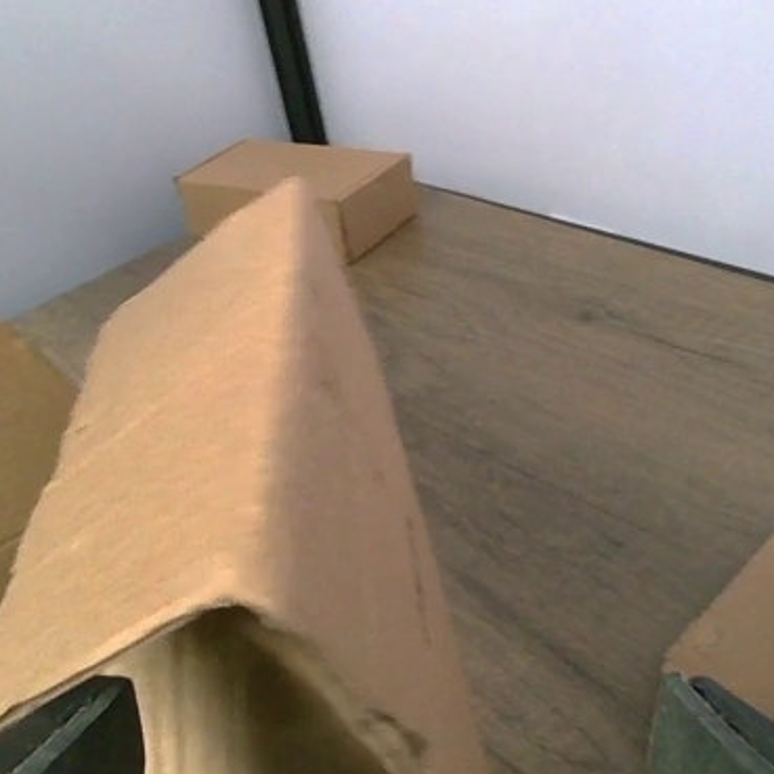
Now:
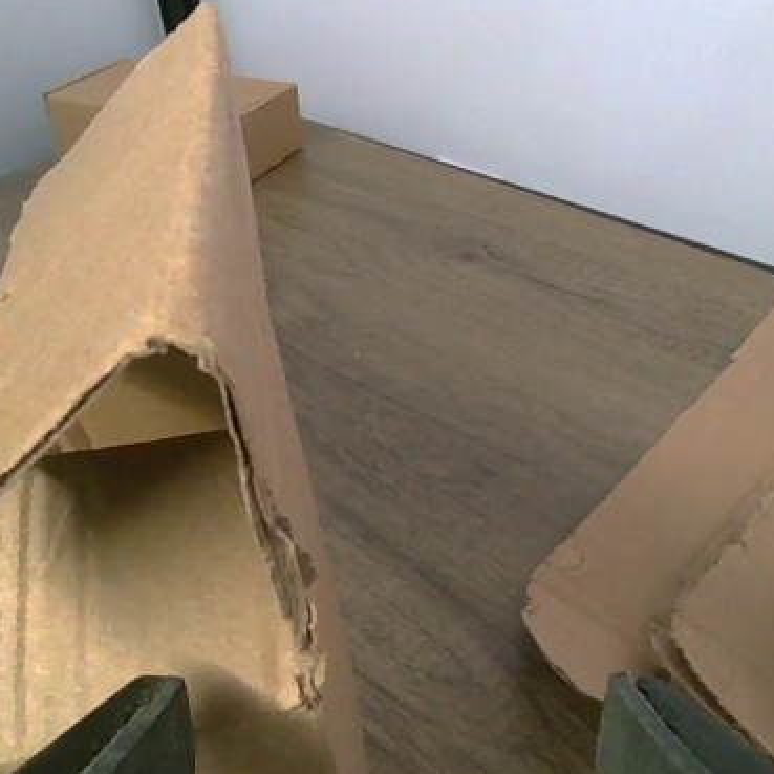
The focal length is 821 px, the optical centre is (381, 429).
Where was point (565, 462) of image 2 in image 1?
[696, 532]
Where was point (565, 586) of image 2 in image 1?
[702, 666]
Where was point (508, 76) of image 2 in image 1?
[621, 133]
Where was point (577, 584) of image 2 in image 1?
[715, 664]
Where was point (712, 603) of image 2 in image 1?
out of view
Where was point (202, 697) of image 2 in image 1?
moved
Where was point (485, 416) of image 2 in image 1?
[611, 484]
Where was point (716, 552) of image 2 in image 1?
out of view
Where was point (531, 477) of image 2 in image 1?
[662, 548]
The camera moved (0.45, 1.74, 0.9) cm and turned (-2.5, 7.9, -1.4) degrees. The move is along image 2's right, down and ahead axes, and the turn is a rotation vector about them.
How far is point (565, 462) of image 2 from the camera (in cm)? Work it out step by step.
Match in image 1: (696, 532)
Lens distortion: small
Without the rotation = (696, 532) rotated by (2.5, -7.9, 1.4) degrees = (569, 498)
Disparity in y = 498 - 462 = 36 px
Pixels from centre = 498 - 429 = 69 px
Depth = (focal length * move down - pixels from centre * move ahead) / disparity = (821 * 1.74 - 69 * 0.9) / 36 = (1428.54 - 62.1) / 36 = 1366.44 / 36 = 38.0 cm
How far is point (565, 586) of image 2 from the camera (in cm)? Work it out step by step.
Match in image 1: (702, 666)
Lens distortion: small
Without the rotation = (702, 666) rotated by (2.5, -7.9, 1.4) degrees = (570, 625)
Disparity in y = 625 - 586 = 39 px
Pixels from centre = 625 - 429 = 196 px
Depth = (focal length * move down - pixels from centre * move ahead) / disparity = (821 * 1.74 - 196 * 0.9) / 39 = (1428.54 - 176.4) / 39 = 1252.14 / 39 = 32.1 cm
